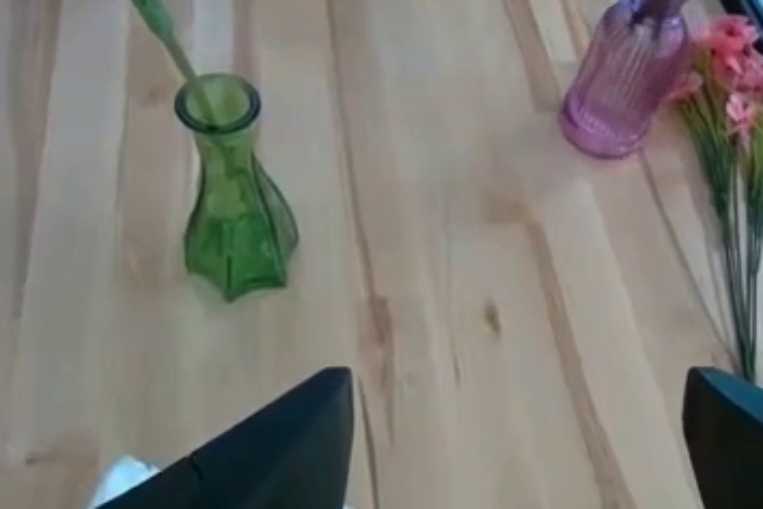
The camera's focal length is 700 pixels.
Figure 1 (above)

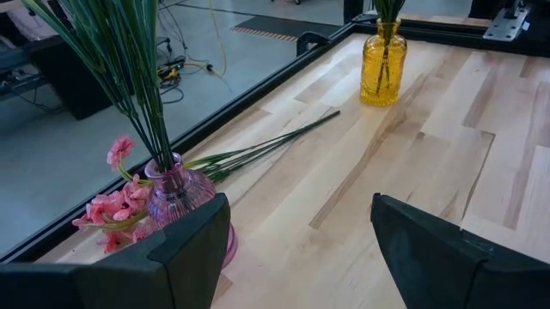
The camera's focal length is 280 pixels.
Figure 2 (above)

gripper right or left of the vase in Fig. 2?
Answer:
left
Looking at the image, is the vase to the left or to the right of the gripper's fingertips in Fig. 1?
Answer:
left
